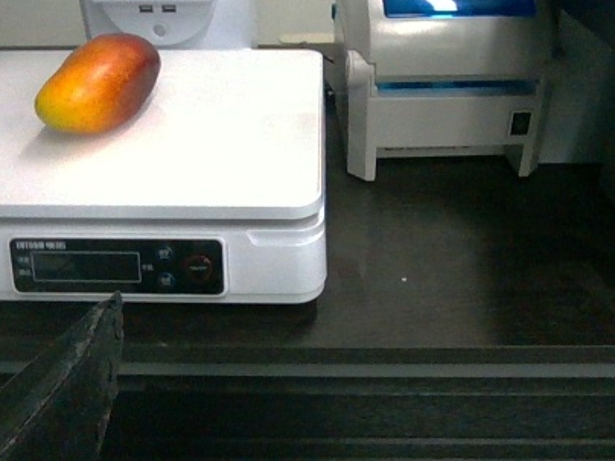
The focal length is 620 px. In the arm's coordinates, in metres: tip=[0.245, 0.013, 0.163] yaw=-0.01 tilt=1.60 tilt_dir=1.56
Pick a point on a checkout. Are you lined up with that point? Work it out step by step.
Checkout: pixel (390, 440)
Spot straight below the gripper: below the image
Offset right in the image ~ 0.041 m
Offset up in the image ~ 0.205 m
Image right, in the arm's axes = (cos(yaw), sin(yaw)) = (cos(-0.01), sin(-0.01)) = (1.000, -0.010)
Image up, in the arm's axes = (-sin(yaw), cos(yaw)) = (0.010, 1.000)
Move = offset right * image right + offset up * image up = 0.041 * (1.000, -0.010) + 0.205 * (0.010, 1.000) = (0.043, 0.205) m
Target = tip + move = (0.245, 0.013) + (0.043, 0.205) = (0.288, 0.218) m
Length of the move = sqrt(0.043**2 + 0.205**2) = 0.209 m
Lined up (within 0.02 m)? 0.209 >= 0.02, so no
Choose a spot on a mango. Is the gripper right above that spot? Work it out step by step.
Mango: pixel (98, 82)
Spot straight below the gripper: below the image
Offset right in the image ~ -0.160 m
Offset up in the image ~ 0.318 m
Image right, in the arm's axes = (cos(yaw), sin(yaw)) = (cos(-0.01), sin(-0.01)) = (1.000, -0.010)
Image up, in the arm's axes = (-sin(yaw), cos(yaw)) = (0.010, 1.000)
Move = offset right * image right + offset up * image up = -0.160 * (1.000, -0.010) + 0.318 * (0.010, 1.000) = (-0.157, 0.320) m
Target = tip + move = (0.245, 0.013) + (-0.157, 0.320) = (0.088, 0.333) m
Length of the move = sqrt((-0.157)**2 + 0.320**2) = 0.356 m
Lined up (within 0.02 m)? 0.356 >= 0.02, so no
